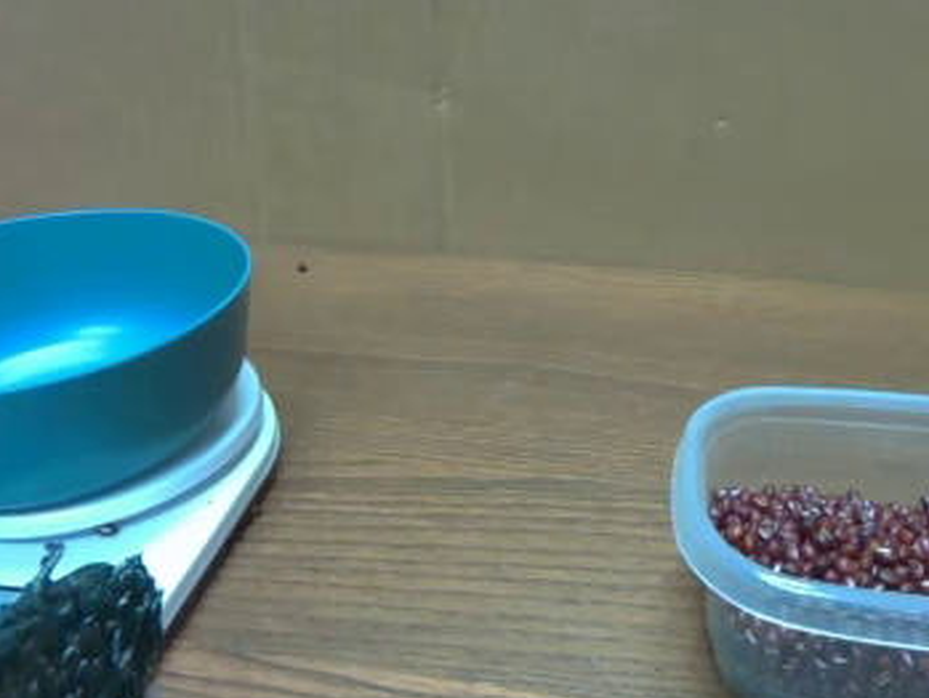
If this image were split down the middle into two tiles, which tile would hold the blue bowl at (9, 363), right or left? Return JSON.
Answer:
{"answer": "left"}
To push the blue bowl at (9, 363) off the nearer of the photo's left and right edges, which side of it do I poke, left or right? Return JSON.
Answer:
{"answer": "right"}
